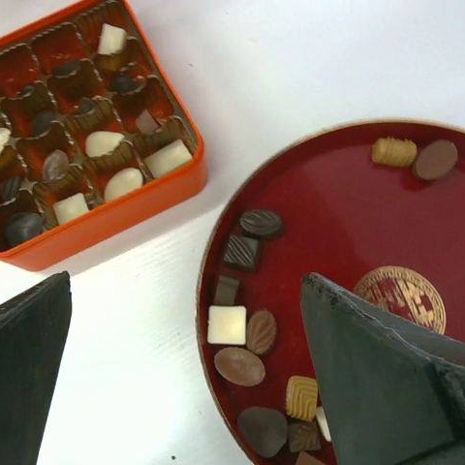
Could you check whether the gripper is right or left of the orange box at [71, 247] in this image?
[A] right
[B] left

A

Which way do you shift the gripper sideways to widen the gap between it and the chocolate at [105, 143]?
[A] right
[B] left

A

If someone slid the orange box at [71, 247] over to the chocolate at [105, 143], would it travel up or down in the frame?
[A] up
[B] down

A

